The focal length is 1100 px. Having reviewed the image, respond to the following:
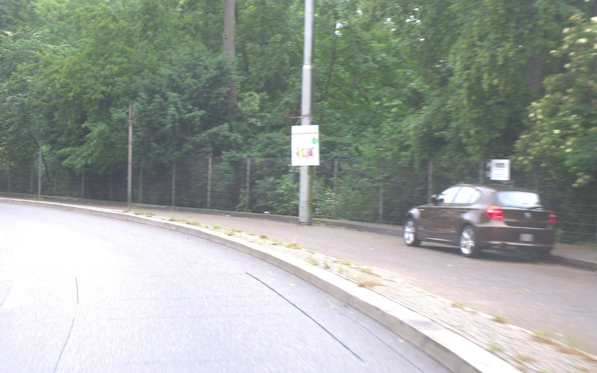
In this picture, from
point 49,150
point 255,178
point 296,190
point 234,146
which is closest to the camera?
point 296,190

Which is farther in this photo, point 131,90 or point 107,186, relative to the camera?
point 107,186

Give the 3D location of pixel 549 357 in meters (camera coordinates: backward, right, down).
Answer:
(-8.04, 1.84, 1.24)

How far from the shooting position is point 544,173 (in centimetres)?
2834

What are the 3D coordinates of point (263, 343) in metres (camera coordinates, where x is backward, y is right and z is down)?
(-9.44, -0.30, 1.34)

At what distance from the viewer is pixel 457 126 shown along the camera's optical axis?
32.1m

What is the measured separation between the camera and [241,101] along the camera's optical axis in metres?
43.4

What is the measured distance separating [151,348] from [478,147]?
63.1 feet

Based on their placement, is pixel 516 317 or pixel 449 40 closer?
pixel 516 317

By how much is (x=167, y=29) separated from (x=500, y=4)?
24.6m

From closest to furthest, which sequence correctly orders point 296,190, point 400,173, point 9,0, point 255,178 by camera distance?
point 400,173 → point 296,190 → point 255,178 → point 9,0

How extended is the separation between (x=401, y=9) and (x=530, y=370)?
24176 mm

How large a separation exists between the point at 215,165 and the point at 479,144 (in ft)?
50.5

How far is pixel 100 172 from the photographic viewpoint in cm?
4859

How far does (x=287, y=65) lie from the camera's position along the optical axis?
49.7m

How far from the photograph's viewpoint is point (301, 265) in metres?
15.2

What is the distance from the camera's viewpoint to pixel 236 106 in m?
43.6

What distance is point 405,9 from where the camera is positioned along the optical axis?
31027 mm

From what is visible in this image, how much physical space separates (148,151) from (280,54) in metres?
7.62

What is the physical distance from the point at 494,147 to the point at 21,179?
116ft

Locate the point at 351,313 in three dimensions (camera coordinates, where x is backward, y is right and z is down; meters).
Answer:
(-11.46, 0.55, 1.31)

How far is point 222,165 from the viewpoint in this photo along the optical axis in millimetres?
42338

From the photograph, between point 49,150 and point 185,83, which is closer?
point 185,83
